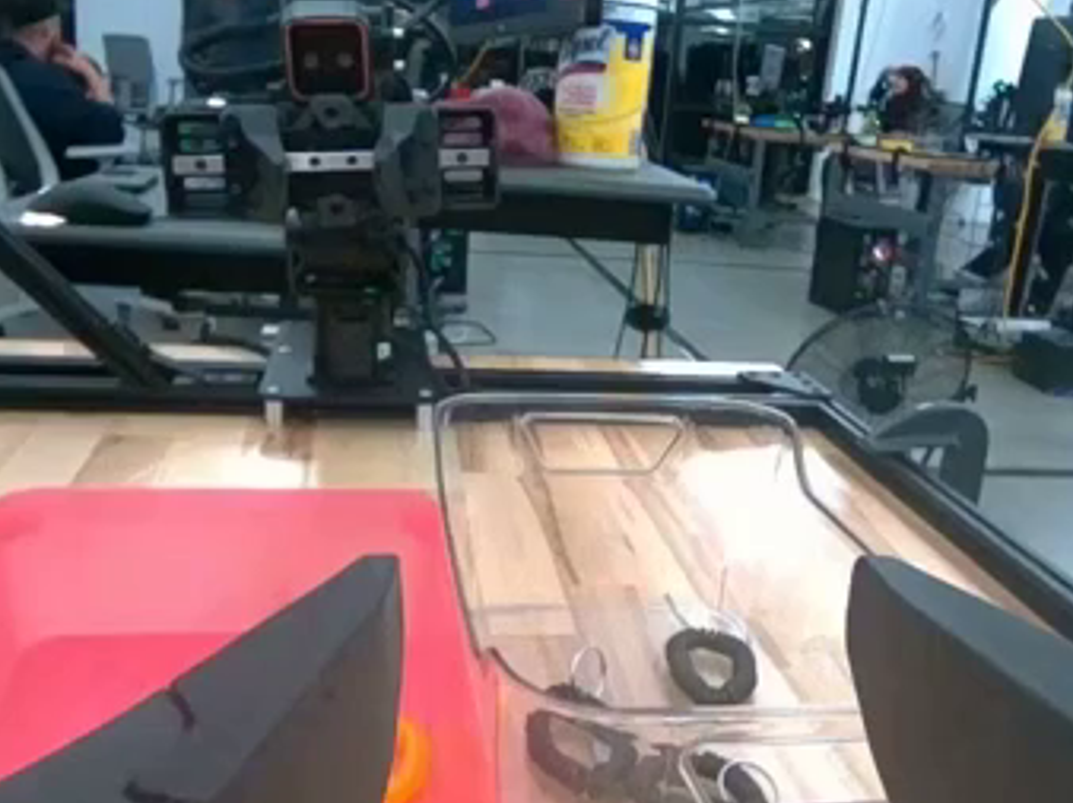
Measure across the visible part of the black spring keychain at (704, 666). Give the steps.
Physical span ~ 4.1 cm
Edges: (668, 666), (757, 666)
Span in the image = 757 - 668 = 89 px
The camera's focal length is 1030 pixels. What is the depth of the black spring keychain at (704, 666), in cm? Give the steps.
Distance from the camera = focal length * physical span / span in the image = 1030 * 4.1 / 89 = 47.4 cm
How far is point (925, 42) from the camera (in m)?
5.024
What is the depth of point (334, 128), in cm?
56.6
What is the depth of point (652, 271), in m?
1.416
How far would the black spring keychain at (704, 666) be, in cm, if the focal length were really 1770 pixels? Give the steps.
Distance from the camera = focal length * physical span / span in the image = 1770 * 4.1 / 89 = 81.5 cm
